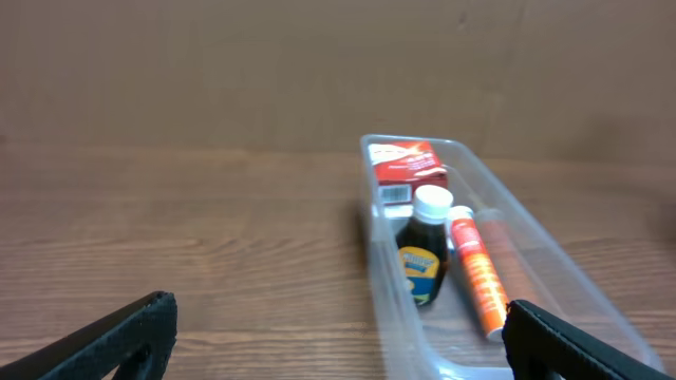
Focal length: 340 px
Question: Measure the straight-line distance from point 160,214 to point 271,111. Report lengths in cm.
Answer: It comes to 24.4 centimetres.

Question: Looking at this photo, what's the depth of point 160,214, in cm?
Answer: About 41.1 centimetres from the camera.

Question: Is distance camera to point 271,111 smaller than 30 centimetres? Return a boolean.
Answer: false

